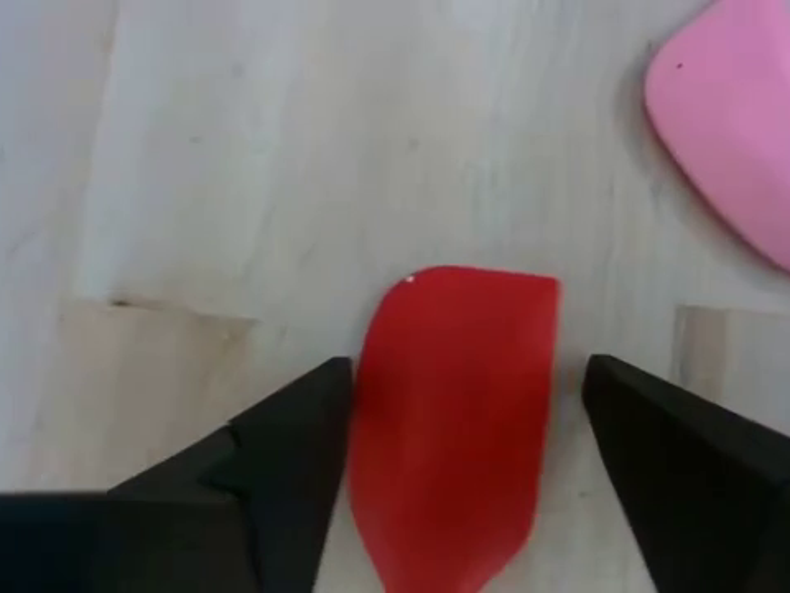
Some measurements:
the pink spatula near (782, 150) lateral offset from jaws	0.052 m right
